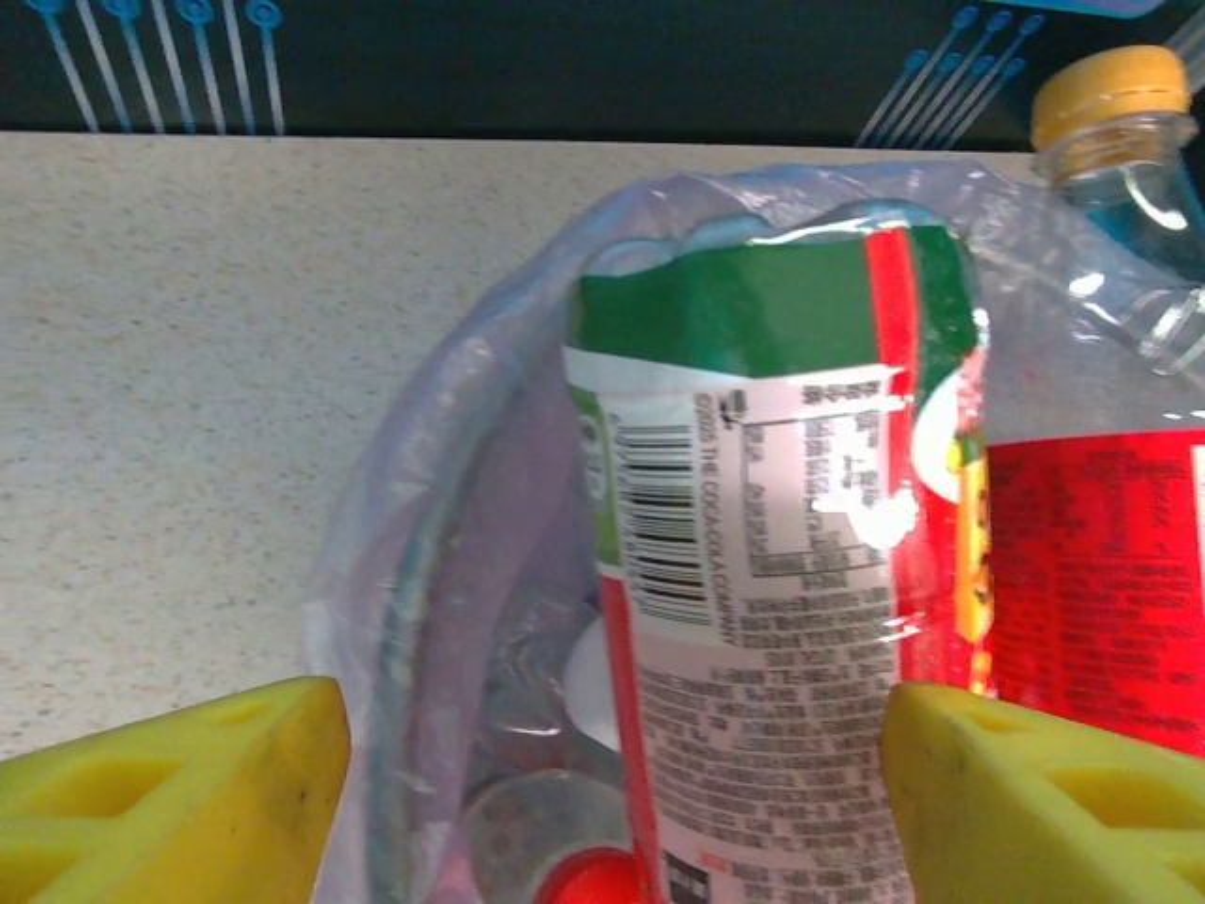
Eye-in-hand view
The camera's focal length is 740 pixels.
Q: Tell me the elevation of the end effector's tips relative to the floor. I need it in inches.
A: 12.1
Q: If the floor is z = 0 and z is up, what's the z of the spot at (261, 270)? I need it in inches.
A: 0.0
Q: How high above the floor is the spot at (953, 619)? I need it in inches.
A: 12.7
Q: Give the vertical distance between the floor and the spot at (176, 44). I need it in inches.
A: 2.4
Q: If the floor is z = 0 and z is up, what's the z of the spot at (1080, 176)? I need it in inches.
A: 12.2
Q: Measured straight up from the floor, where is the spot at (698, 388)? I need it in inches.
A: 13.0
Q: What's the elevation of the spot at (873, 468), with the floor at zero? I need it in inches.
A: 13.1
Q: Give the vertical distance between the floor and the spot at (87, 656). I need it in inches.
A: 0.0
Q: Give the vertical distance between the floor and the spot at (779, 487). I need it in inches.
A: 12.9
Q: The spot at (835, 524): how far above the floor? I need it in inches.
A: 12.9
